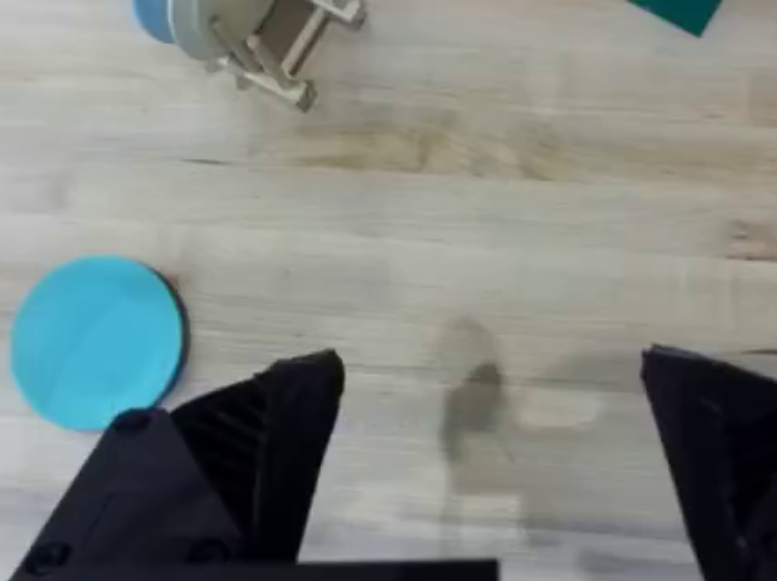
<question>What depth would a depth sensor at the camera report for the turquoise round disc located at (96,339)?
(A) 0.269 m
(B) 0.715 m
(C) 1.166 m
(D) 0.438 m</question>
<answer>D</answer>
